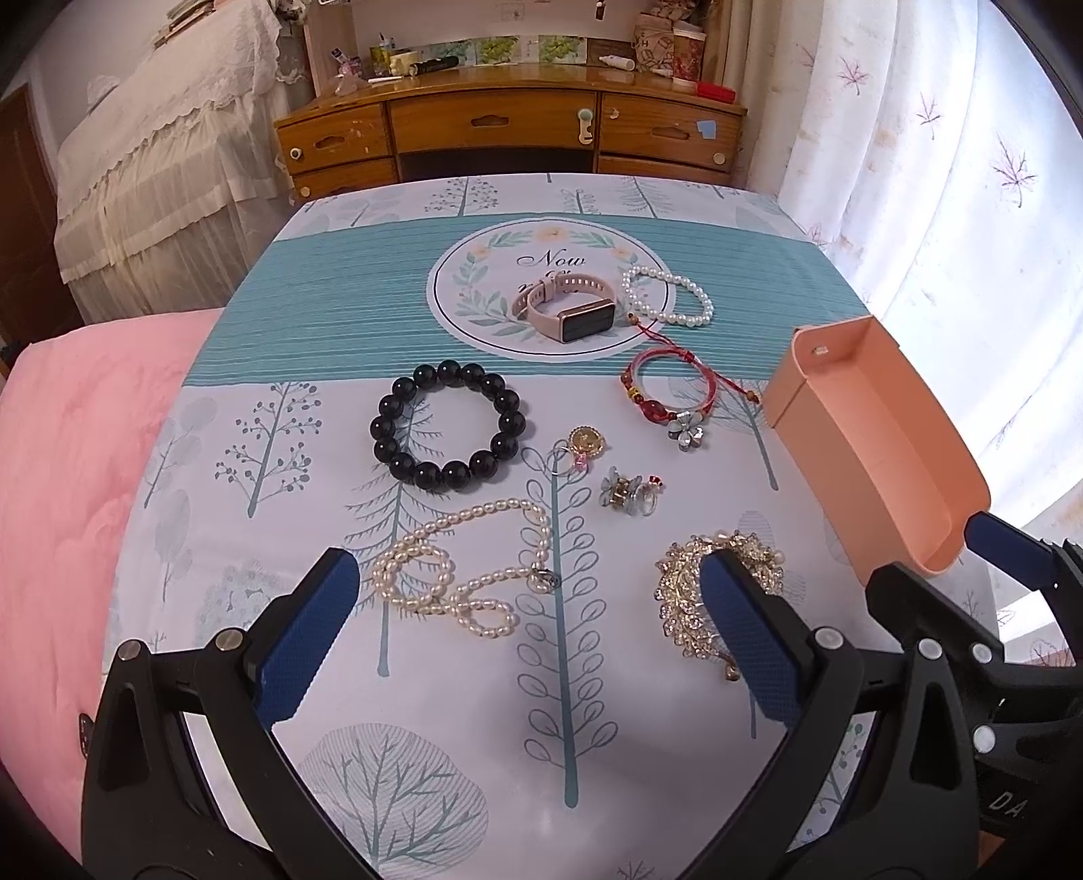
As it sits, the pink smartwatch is 0.9 in tall.
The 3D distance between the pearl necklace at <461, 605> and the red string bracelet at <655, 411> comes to 5.9 in.
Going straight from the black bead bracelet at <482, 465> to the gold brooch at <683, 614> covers 4.9 in.
